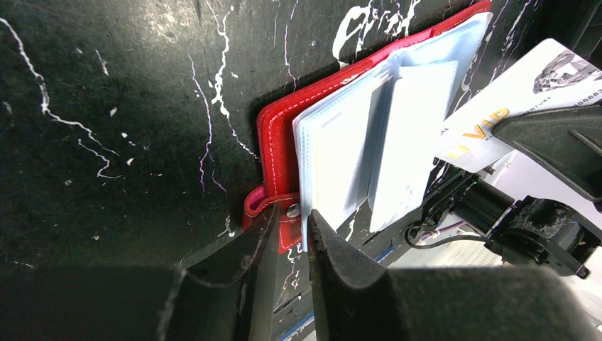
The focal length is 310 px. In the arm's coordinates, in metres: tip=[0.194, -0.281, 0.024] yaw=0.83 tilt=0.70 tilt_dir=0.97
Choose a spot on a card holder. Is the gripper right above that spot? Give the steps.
Card holder: at (277, 192)
Going straight down, the gripper lands at: (290, 210)
Offset right in the image ~ -0.005 m
Offset up in the image ~ 0.014 m
Image right, in the arm's axes = (cos(yaw), sin(yaw)) = (cos(0.83), sin(0.83)) = (0.675, 0.738)
Image up, in the arm's axes = (-sin(yaw), cos(yaw)) = (-0.738, 0.675)
Move = offset right * image right + offset up * image up = -0.005 * (0.675, 0.738) + 0.014 * (-0.738, 0.675) = (-0.014, 0.006) m
Target = tip + move = (0.194, -0.281) + (-0.014, 0.006) = (0.180, -0.275) m
Length of the move = sqrt((-0.014)**2 + 0.006**2) = 0.015 m
Lined up (within 0.02 m)? 0.015 < 0.02, so yes
